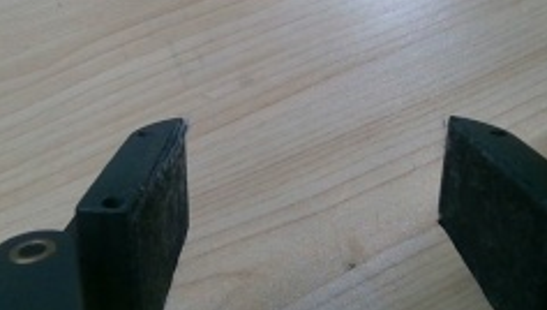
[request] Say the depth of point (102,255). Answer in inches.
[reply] 2.8 in.
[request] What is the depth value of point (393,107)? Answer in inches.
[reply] 6.6 in.
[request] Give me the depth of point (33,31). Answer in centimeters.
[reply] 22.0 cm.
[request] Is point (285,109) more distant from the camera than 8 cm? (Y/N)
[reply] Y.
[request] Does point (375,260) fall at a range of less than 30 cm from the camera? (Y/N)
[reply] Y.
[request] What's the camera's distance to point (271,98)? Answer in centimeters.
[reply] 17.6 cm.
